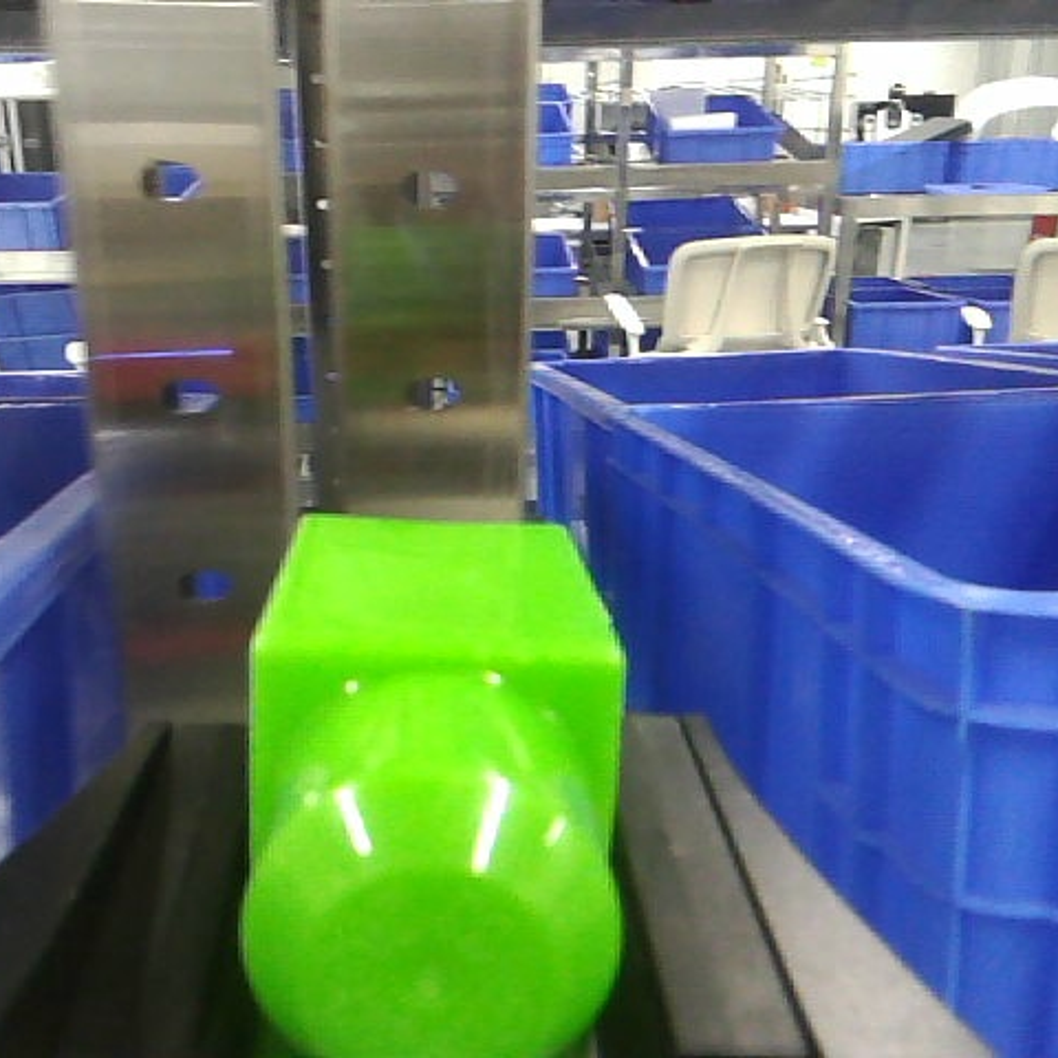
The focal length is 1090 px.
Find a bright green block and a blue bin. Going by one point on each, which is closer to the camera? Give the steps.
Bright green block: at (435, 728), depth ≈ 8.8 cm
Blue bin: at (871, 640), depth ≈ 30.5 cm
Depths: 8.8 < 30.5
Answer: bright green block
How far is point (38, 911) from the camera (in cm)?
8.2
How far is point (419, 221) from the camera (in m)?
0.256
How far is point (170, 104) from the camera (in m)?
0.242
